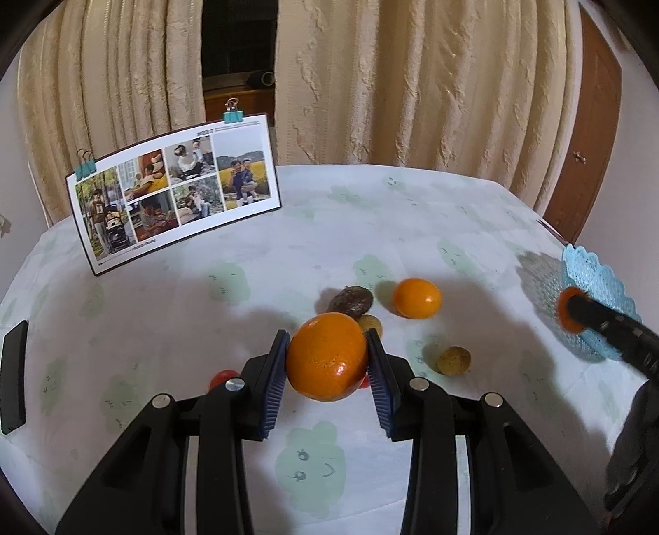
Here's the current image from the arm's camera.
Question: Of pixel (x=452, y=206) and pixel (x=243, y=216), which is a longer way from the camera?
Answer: Pixel (x=452, y=206)

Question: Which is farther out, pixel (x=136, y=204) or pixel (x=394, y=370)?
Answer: Pixel (x=136, y=204)

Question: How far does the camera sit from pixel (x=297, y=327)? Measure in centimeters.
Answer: 21.1 cm

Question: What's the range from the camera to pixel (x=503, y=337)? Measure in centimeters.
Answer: 20.5 cm

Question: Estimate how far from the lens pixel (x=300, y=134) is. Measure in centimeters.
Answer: 60.0 cm

